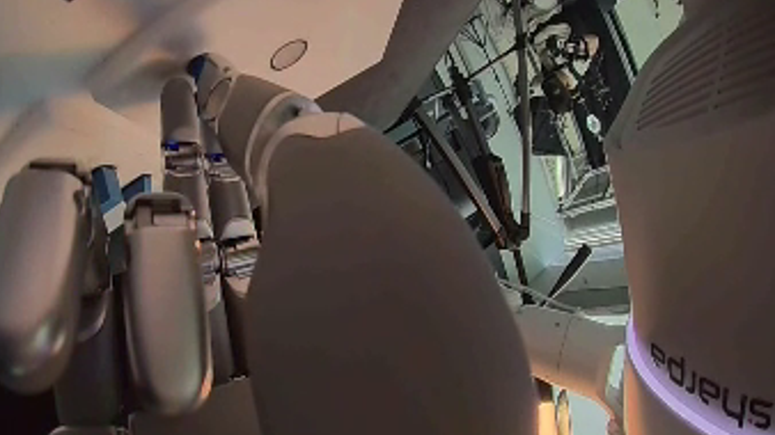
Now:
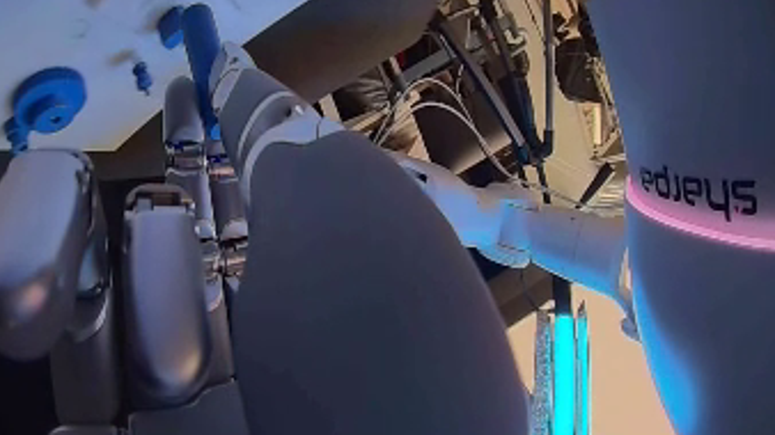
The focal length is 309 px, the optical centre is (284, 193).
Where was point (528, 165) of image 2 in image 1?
[505, 250]
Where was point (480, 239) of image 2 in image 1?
hidden
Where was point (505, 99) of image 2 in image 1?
[480, 182]
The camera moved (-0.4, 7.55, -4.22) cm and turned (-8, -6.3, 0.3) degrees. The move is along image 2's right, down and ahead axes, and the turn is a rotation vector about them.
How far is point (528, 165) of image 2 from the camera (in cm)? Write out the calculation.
In image 1: (505, 250)
Lens distortion: too large to triangulate
Estimated depth ≈ 60.7 cm
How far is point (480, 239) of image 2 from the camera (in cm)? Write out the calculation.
In image 1: hidden, so can't triangulate
Estimated depth ≈ 42.8 cm
